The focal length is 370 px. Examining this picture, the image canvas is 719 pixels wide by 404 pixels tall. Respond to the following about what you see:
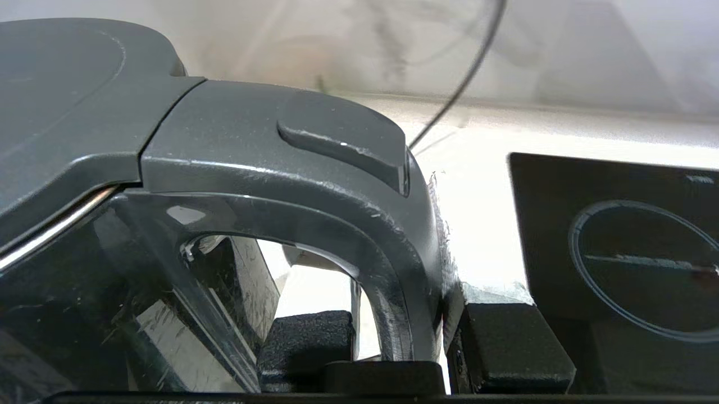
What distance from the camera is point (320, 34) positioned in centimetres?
51.1

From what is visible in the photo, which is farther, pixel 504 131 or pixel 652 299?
pixel 504 131

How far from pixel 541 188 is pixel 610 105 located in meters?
0.178

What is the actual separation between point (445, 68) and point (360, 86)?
0.430 ft

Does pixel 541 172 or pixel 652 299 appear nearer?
pixel 652 299

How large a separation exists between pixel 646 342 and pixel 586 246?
0.121m

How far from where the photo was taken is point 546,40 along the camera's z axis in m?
0.482

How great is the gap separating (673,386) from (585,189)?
0.260 meters

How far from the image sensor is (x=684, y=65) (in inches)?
19.19

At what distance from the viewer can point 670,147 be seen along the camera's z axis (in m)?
0.567

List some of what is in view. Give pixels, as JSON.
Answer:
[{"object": "electric kettle", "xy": [315, 169]}]

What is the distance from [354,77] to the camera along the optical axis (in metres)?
0.558

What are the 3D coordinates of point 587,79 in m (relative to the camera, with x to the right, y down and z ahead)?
(0.323, -0.183, 0.518)

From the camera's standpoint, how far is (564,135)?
0.576 metres

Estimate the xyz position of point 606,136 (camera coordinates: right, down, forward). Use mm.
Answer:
(387, -112, 571)

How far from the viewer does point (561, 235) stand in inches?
18.26

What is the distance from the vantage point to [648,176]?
0.529 meters
